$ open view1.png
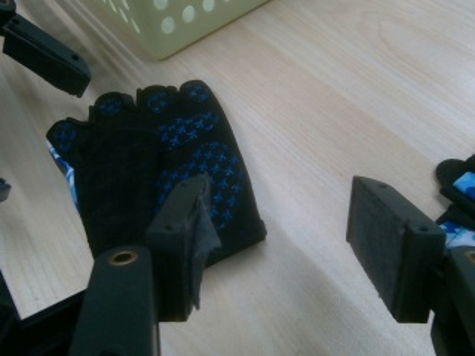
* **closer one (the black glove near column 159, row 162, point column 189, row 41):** black glove near column 159, row 162
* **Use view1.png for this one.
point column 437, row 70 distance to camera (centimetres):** 18.7
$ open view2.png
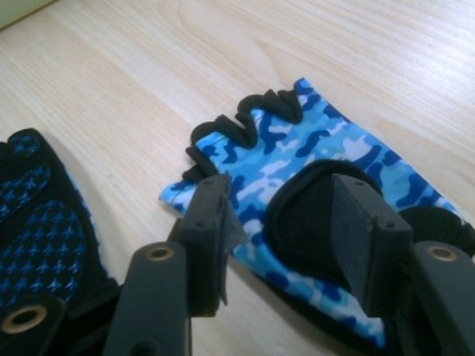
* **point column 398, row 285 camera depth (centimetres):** 7.0
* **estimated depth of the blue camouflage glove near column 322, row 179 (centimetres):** 13.4
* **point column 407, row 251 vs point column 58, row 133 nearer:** point column 407, row 251
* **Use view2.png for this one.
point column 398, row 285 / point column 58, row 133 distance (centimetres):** 17.2
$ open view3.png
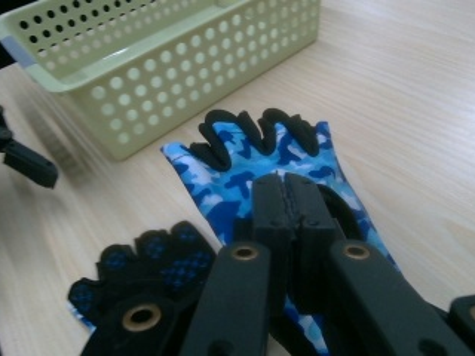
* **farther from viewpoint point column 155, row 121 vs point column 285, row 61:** point column 285, row 61
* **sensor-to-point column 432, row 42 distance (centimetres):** 33.6
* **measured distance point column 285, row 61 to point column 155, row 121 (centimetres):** 16.3
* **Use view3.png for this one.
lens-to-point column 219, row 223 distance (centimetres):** 11.7
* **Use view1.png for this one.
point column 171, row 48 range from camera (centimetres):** 20.4
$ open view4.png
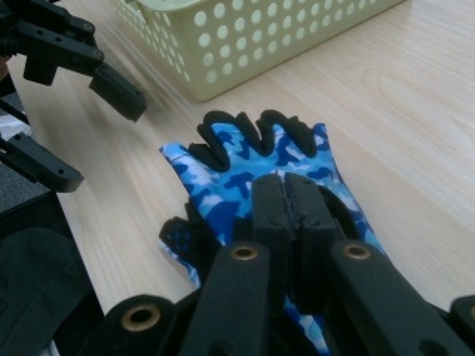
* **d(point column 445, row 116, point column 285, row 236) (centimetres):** 21.6
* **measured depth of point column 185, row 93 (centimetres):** 27.8
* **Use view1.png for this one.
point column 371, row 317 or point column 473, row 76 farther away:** point column 473, row 76
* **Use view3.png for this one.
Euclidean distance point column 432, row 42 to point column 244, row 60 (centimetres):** 20.6
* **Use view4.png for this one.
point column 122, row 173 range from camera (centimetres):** 23.2
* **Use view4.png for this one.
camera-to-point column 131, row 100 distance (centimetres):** 22.7
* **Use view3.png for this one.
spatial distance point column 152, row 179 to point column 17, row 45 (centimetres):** 16.7
